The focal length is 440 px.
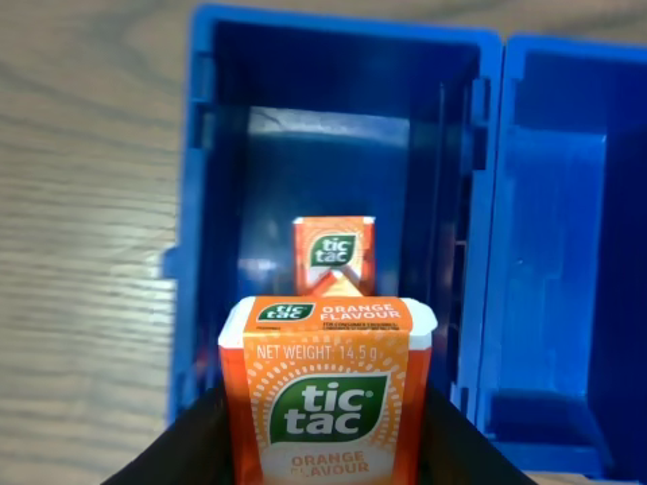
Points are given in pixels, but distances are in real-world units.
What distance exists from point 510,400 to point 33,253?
25.0cm

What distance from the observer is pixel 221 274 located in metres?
0.17

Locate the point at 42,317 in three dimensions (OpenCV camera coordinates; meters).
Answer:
(-0.140, 0.037, 0.214)

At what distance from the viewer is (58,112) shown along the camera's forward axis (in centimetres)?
21.4

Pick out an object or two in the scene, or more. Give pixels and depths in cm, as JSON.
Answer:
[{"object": "upright orange candy box", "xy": [329, 391], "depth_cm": 7.9}]

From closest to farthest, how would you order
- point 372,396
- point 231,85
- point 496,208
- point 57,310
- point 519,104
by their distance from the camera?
point 372,396 < point 496,208 < point 231,85 < point 519,104 < point 57,310

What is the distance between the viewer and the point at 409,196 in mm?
217

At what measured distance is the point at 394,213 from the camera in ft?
0.73

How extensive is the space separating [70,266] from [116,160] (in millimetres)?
57

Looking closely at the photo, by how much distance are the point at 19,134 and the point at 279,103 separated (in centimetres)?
13.1

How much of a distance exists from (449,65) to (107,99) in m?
0.17

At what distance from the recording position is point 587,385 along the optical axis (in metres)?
0.22

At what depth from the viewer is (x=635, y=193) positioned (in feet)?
0.65

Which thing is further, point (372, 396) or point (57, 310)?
point (57, 310)

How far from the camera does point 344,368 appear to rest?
0.08 meters

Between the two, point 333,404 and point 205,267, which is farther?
point 205,267

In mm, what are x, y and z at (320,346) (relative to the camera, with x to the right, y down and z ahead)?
(-1, 18, 77)

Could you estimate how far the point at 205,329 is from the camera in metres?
0.15
